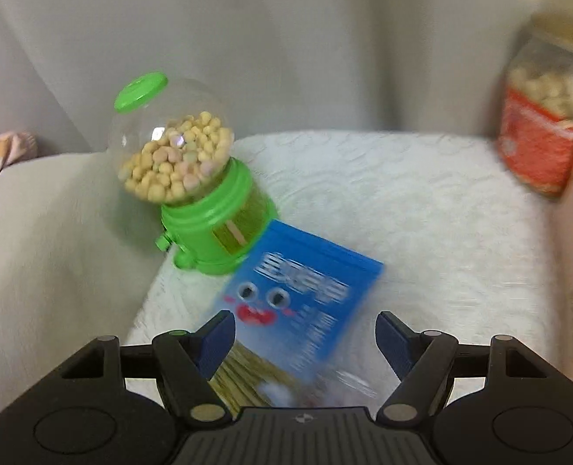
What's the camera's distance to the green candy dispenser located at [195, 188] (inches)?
7.8 inches
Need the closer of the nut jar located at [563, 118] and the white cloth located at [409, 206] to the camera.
the nut jar
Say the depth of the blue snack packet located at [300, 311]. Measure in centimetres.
19.8 centimetres
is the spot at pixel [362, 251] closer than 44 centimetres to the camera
yes
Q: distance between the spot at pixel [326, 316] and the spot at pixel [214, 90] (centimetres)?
24.4 centimetres
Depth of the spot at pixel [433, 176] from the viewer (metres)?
0.249 metres
